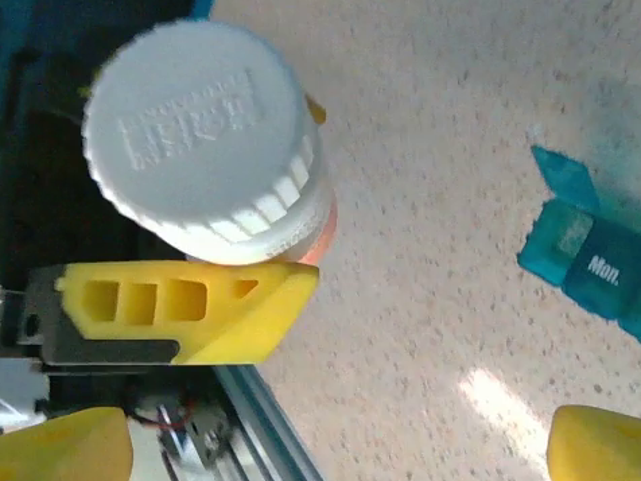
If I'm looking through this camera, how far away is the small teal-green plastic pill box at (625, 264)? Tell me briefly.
Somewhere near 22.6 centimeters.
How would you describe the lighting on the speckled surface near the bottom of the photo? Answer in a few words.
A bright patch of glare
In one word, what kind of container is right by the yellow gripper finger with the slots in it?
Bottle
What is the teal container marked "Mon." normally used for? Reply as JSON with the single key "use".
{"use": "organizing pills by day of the week"}
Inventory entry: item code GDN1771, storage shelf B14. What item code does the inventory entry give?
The item code in the entry is GDN1771.
